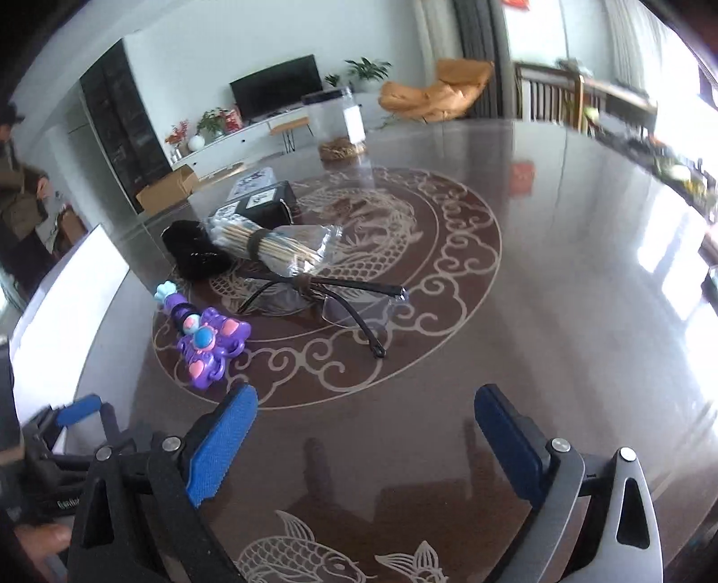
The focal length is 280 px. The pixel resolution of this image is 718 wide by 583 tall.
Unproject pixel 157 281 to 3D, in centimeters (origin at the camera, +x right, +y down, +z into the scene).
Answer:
(-25.3, -3.3, 27.1)

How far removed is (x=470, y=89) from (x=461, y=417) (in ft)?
7.081

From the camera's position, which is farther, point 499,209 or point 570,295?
point 499,209

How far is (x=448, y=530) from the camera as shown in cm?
8.6

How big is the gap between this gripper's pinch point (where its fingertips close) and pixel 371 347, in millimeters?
31

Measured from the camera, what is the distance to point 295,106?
7.031 ft

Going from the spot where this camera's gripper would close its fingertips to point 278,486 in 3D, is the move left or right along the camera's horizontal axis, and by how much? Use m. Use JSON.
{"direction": "left", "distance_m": 0.044}

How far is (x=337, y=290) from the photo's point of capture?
0.192 metres

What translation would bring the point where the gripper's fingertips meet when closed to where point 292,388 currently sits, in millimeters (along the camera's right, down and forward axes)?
(-41, 9, 20)

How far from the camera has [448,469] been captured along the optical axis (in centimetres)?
10.6

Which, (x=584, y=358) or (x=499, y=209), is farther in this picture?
(x=499, y=209)

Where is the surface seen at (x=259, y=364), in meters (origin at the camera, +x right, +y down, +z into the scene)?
(-0.065, 0.036, 0.164)

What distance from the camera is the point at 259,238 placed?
0.210 m

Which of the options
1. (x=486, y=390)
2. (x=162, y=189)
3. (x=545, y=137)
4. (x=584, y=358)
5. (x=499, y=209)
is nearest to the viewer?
(x=486, y=390)

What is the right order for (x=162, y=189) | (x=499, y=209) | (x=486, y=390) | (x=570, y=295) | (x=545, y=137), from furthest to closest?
(x=162, y=189)
(x=545, y=137)
(x=499, y=209)
(x=570, y=295)
(x=486, y=390)

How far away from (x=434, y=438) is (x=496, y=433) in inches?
1.51

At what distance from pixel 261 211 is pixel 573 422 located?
0.298 m

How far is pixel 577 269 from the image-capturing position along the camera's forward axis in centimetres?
16.2

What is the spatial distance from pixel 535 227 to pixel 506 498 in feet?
0.684

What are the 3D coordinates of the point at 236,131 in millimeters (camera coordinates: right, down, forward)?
(-1250, -1736, 2105)

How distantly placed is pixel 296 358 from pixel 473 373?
4.01 inches

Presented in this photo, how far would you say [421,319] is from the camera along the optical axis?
0.163 meters

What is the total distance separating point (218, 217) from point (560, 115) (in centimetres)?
220.5

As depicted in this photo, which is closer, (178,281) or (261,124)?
(178,281)

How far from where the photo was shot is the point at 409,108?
1475 millimetres

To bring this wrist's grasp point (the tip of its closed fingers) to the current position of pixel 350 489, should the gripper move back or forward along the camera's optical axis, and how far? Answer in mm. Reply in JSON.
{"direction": "back", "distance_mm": 22}

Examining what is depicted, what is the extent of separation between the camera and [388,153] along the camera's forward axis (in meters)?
0.365
